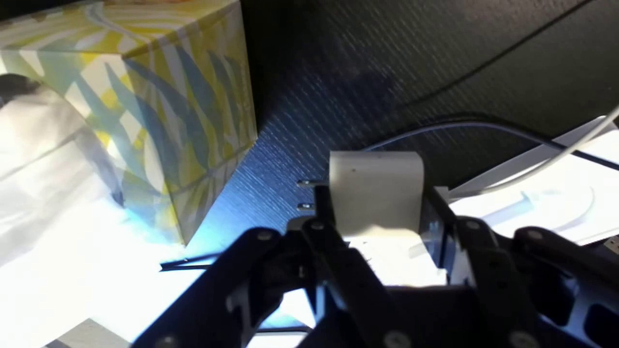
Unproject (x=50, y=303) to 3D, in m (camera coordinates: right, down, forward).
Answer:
(-0.122, 0.061, 0.166)

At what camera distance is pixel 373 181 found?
160mm

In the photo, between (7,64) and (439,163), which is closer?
(7,64)

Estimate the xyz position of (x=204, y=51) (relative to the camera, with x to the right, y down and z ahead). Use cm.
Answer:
(-5.9, -6.7, 19.4)

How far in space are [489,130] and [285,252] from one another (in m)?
0.203

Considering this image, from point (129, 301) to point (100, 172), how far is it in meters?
0.429

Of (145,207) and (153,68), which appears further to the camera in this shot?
(145,207)

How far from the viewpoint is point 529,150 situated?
0.257 m

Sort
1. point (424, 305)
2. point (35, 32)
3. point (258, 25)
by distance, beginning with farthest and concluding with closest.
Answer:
point (258, 25), point (35, 32), point (424, 305)

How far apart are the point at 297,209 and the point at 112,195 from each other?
18.4cm

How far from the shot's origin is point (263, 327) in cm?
48.4

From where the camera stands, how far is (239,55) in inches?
9.46

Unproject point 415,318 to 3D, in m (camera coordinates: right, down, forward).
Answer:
(0.025, 0.035, 0.085)

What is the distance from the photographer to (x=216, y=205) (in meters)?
0.360

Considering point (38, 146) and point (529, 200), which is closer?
point (38, 146)

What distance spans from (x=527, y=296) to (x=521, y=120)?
7.86 inches

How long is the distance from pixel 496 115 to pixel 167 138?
0.707 feet

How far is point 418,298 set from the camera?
9.3 cm

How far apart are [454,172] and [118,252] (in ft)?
0.784

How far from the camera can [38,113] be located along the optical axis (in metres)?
0.151

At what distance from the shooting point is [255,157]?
1.027 ft

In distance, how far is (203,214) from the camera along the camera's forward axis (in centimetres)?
21.5

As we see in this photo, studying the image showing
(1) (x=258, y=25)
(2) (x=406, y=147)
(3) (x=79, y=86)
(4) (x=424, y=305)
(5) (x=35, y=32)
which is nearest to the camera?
(4) (x=424, y=305)
